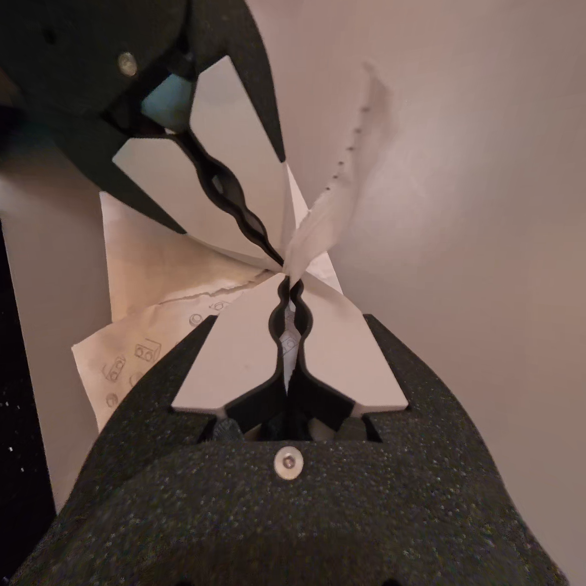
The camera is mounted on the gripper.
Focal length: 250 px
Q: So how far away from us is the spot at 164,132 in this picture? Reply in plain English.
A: Maybe 4.8 inches.
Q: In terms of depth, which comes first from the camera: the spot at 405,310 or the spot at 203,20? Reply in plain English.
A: Closer: the spot at 203,20
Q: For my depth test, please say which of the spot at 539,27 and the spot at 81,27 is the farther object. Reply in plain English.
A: The spot at 539,27 is further away.
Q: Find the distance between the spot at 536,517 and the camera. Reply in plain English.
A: Its depth is about 4.2 inches.
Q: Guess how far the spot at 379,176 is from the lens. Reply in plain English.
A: 6.2 inches or so.
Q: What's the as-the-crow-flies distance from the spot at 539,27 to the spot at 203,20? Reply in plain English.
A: Best guess: 8.4 inches.
